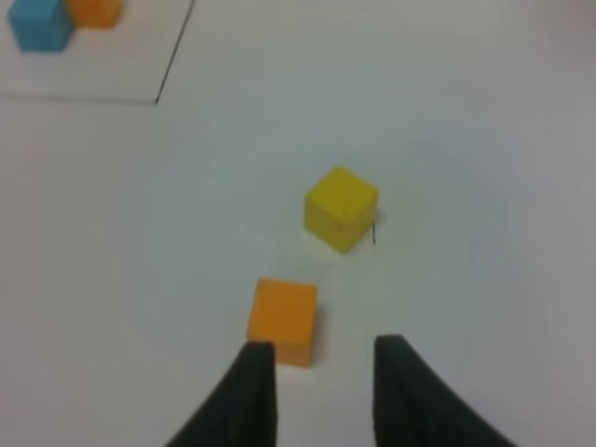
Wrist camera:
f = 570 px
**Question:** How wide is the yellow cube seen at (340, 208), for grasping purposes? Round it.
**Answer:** The breadth of the yellow cube seen at (340, 208) is about 2 inches.

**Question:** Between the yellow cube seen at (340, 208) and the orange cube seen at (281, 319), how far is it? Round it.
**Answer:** The orange cube seen at (281, 319) and the yellow cube seen at (340, 208) sit about 4 inches from each other.

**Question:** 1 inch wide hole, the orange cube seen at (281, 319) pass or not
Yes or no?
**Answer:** no

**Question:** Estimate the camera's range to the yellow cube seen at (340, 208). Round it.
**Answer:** From where the picture was taken, the yellow cube seen at (340, 208) is about 16 inches away.

